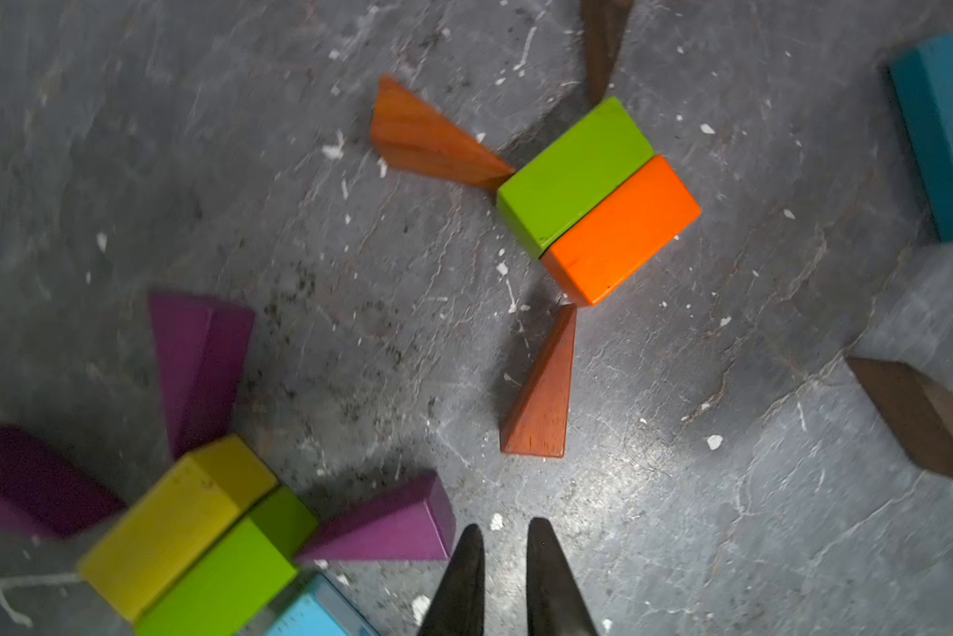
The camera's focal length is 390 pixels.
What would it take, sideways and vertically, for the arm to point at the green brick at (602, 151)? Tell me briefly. 3.9 cm to the right and 7.7 cm up, roughly.
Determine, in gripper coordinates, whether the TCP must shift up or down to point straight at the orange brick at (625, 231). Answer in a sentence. To aim directly at the orange brick at (625, 231), the end effector must shift, in its own frame, up.
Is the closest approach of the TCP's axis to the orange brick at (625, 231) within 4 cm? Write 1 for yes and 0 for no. 0
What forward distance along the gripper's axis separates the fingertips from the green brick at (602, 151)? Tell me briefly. Roughly 10.6 cm.
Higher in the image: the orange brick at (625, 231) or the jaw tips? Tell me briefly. In the image, the orange brick at (625, 231) appears higher than the jaw tips.
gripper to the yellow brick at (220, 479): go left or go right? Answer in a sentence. Pretty sure it's left.
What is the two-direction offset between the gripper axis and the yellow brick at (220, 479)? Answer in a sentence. Aligning the claw with the yellow brick at (220, 479) in the end effector's frame takes 11.3 cm to the left and 3.2 cm down.
